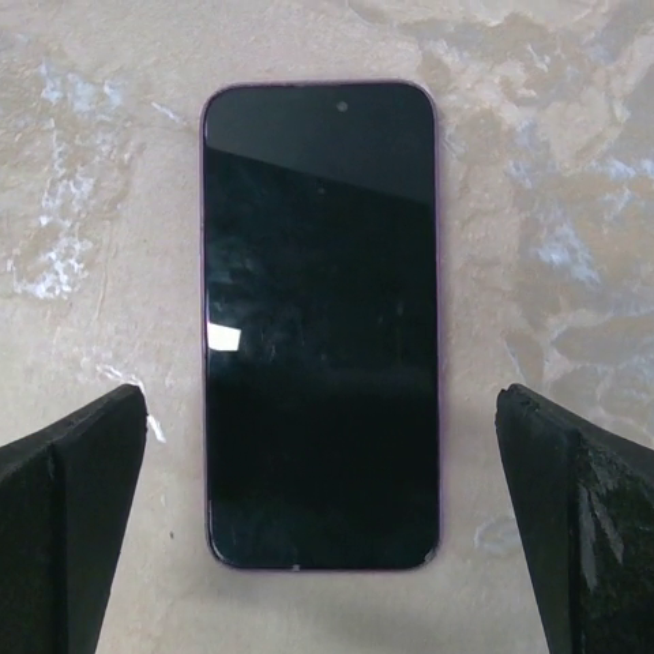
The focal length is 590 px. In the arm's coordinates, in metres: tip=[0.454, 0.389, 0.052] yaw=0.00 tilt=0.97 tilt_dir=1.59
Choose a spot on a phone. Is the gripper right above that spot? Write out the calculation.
Phone: at (322, 384)
Going straight down, the gripper lands at: (325, 394)
Offset right in the image ≈ -0.001 m
Offset up in the image ≈ 0.003 m
Image right, in the arm's axes = (cos(yaw), sin(yaw)) = (cos(0.00), sin(0.00)) = (1.000, 0.000)
Image up, in the arm's axes = (-sin(yaw), cos(yaw)) = (0.000, 1.000)
Move = offset right × image right + offset up × image up = -0.001 × (1.000, 0.000) + 0.003 × (0.000, 1.000) = (-0.001, 0.003) m
Target = tip + move = (0.454, 0.389) + (-0.001, 0.003) = (0.453, 0.392) m
Length of the move = √((-0.001)² + 0.003²) = 0.003 m
Lined up (within 0.02 m)? 0.003 < 0.02, so yes
